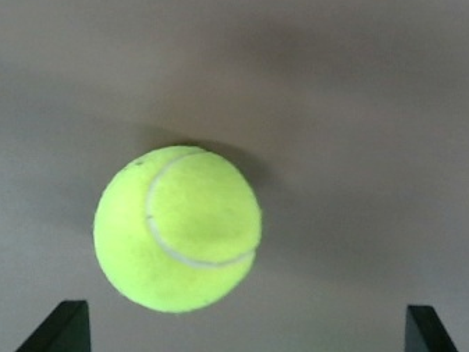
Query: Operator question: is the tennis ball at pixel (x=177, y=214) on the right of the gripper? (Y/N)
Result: N
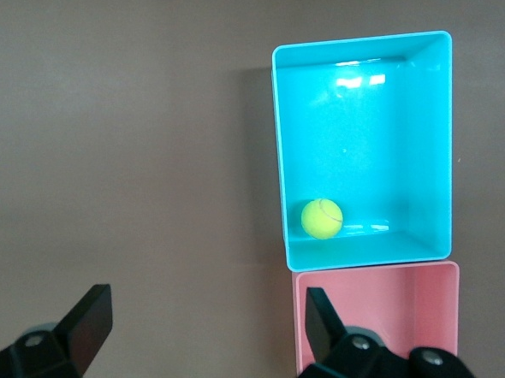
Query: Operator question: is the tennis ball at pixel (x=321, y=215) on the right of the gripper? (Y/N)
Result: Y
